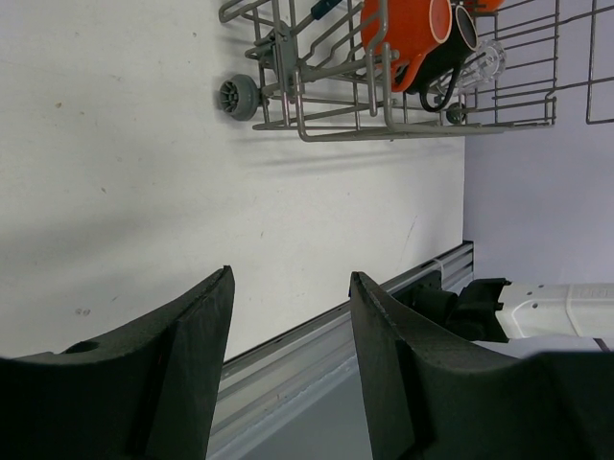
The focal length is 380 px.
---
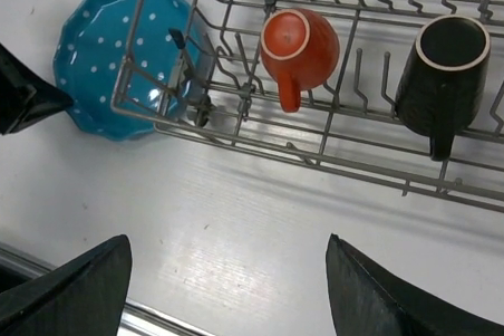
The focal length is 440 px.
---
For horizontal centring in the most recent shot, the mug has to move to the left.
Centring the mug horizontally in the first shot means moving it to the left.
